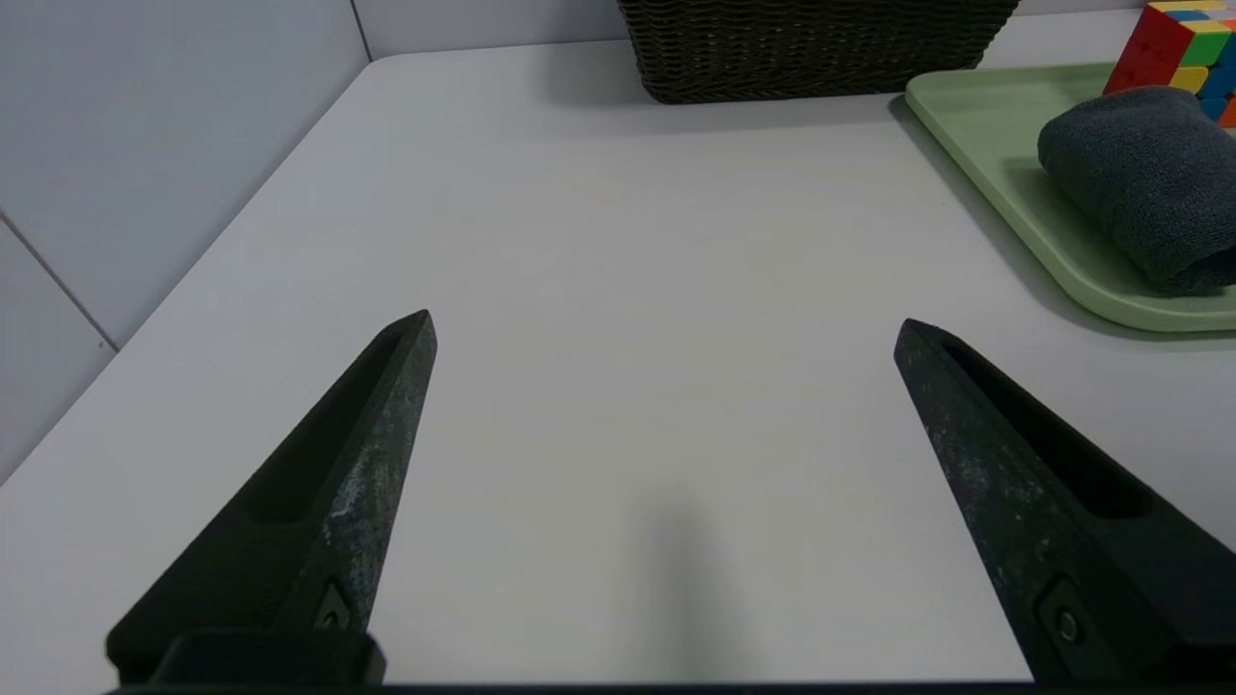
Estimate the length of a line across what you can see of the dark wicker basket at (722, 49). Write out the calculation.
Real size: about 23.5 cm
Opposite edges: (634, 51), (982, 51)
Size in pixels = 982 - 634 = 348 px
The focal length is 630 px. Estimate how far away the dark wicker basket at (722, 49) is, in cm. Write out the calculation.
Distance from the camera = focal length * real size / size in pixels = 630 * 23.5 / 348 = 42.5 cm
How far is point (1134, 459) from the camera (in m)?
0.205
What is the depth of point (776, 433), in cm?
22.5
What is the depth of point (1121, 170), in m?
0.275
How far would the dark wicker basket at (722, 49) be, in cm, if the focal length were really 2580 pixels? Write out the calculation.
Distance from the camera = focal length * real size / size in pixels = 2580 * 23.5 / 348 = 174.2 cm
